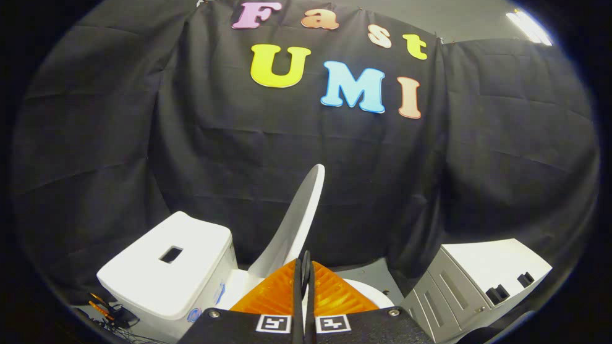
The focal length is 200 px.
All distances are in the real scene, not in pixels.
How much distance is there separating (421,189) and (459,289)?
87.7 centimetres

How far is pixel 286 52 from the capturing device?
96.3cm

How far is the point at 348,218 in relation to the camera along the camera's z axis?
3.571 feet

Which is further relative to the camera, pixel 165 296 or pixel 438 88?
pixel 438 88

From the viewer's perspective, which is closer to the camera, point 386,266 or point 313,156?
point 313,156

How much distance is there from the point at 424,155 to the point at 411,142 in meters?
0.14

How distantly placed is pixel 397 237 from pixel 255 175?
1.01 m

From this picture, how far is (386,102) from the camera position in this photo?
1034mm

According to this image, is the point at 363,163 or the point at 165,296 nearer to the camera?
the point at 165,296

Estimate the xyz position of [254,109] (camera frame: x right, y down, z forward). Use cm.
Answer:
(-26.2, -36.5, 96.5)

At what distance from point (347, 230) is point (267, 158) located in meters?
0.64

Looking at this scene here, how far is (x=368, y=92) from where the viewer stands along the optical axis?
3.341ft

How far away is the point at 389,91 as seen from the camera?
1032mm

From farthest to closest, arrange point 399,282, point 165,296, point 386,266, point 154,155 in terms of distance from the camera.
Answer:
point 386,266
point 399,282
point 154,155
point 165,296

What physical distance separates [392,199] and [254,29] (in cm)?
147.6

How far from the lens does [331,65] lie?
0.99 metres

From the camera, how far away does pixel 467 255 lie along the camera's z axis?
41.0 cm

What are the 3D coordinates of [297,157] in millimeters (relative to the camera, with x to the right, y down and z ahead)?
(-45, -82, 1010)

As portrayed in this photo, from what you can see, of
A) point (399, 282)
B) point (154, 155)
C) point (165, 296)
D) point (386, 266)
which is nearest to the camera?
point (165, 296)

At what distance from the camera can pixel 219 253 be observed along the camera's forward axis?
361 millimetres

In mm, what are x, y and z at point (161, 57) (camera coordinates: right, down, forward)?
(-821, -759, 739)

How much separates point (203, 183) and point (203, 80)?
641 millimetres

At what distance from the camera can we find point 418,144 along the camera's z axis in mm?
1088
